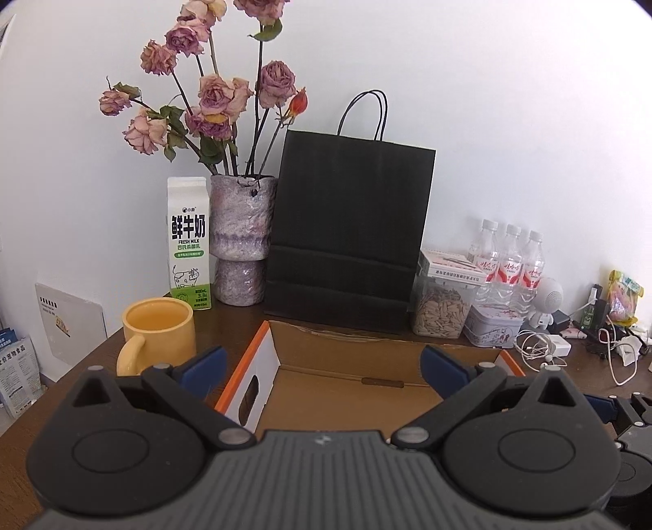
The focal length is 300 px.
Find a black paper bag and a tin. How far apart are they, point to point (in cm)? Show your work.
Black paper bag: pixel (351, 228), depth: about 49.8 cm
Tin: pixel (493, 330), depth: about 49.6 cm
Difference in the image plane: about 32.5 cm
Depth difference = 49.8 - 49.6 = 0.2 cm
Straight-line distance = sqrt(difference in the image plane^2 + depth difference^2) = sqrt(32.5^2 + 0.2^2) = 32.5 cm
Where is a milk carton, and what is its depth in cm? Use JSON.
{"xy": [188, 241], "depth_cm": 47.0}
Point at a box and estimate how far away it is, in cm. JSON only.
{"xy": [338, 383], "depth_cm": 37.7}
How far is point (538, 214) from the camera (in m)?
0.549
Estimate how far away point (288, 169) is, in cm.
48.1
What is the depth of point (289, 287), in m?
0.536
